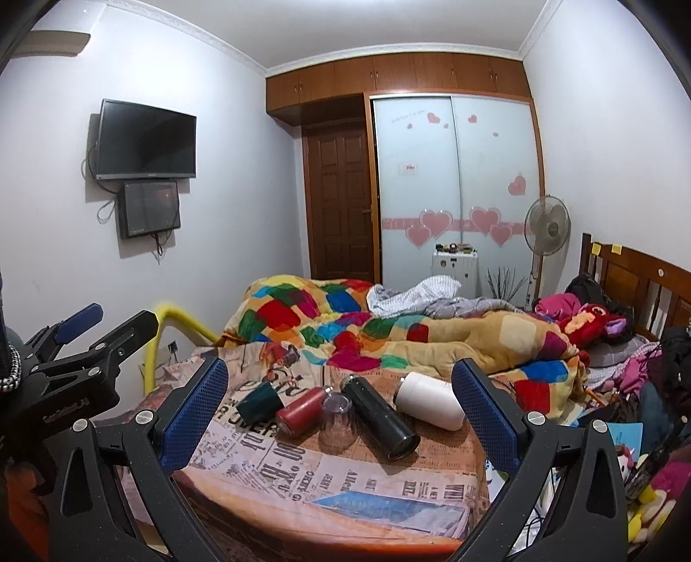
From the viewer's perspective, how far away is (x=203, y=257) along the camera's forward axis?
167.9 centimetres

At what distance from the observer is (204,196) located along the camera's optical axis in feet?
5.363

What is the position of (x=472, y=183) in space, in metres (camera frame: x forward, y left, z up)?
(1.909, -1.133, 0.854)

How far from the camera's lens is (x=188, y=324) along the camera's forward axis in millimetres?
1482

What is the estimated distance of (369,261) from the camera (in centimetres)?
297.4

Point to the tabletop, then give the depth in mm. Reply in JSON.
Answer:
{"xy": [328, 489], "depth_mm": 331}

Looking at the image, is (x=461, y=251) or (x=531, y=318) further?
(x=461, y=251)

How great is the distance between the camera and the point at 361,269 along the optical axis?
3.040 metres

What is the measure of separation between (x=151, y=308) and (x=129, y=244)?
15.22 inches

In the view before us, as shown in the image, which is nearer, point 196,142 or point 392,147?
point 196,142

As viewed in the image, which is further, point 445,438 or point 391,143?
point 391,143

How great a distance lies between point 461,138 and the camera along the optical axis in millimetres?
1827

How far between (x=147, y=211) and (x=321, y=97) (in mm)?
1840

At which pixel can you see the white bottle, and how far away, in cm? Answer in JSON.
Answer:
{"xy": [430, 407], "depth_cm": 41.4}

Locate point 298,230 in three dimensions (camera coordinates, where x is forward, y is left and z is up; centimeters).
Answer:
(310.9, 45.3, 65.5)

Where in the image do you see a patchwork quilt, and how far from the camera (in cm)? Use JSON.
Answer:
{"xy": [346, 329], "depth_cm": 101.0}

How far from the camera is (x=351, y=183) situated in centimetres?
280.0

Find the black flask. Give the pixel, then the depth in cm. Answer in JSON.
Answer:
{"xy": [380, 422], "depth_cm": 40.2}

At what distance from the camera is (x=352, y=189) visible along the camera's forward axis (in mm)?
2818

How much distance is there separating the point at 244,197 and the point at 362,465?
2.164m

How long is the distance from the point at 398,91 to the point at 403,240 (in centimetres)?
135.5

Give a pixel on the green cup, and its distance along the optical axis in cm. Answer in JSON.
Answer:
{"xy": [259, 402], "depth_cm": 47.7}

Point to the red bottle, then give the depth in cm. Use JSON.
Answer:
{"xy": [300, 409], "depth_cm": 45.0}
